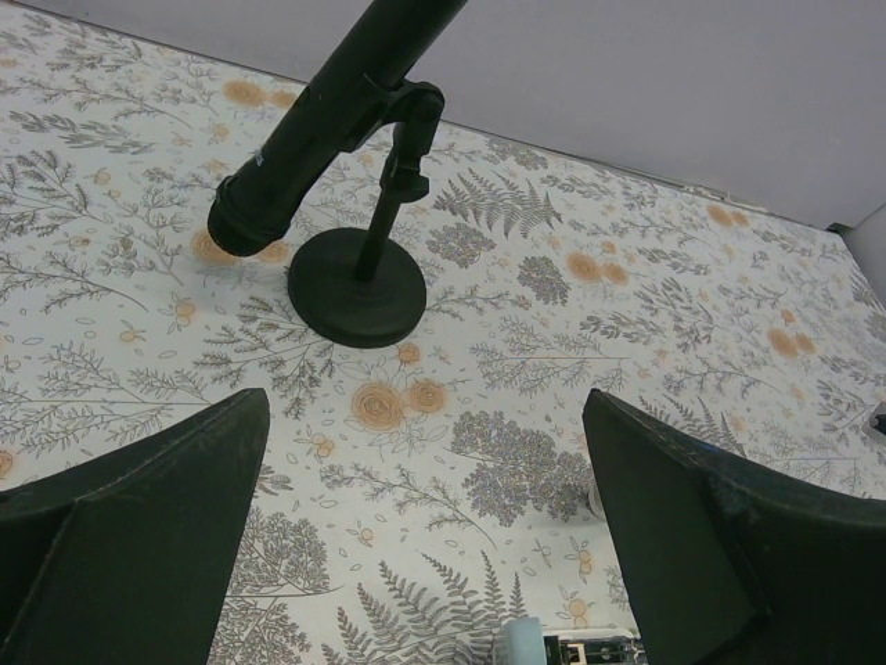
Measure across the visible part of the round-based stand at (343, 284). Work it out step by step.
Real size ≈ 11.2 cm
Endpoints: (290, 265), (422, 312)
Size in pixels = sqrt((422 - 290)^2 + (312 - 265)^2) = 140 px
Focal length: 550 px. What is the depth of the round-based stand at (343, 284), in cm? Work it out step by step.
Distance = focal length * real size / size in pixels = 550 * 11.2 / 140 = 44.0 cm
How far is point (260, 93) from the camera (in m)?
0.546
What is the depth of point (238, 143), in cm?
49.8
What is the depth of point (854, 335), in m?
0.682
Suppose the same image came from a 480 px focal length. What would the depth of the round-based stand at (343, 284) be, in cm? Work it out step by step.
Distance = focal length * real size / size in pixels = 480 * 11.2 / 140 = 38.4 cm
